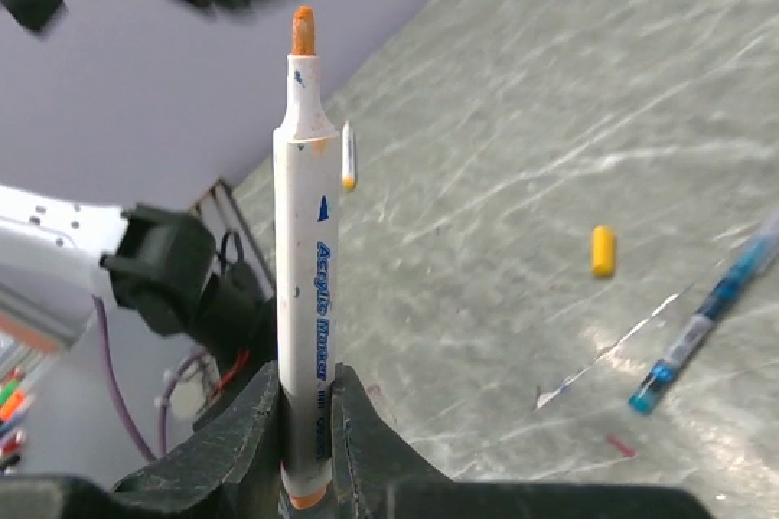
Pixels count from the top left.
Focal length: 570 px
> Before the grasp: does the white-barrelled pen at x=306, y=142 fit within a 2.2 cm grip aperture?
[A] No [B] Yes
[B] Yes
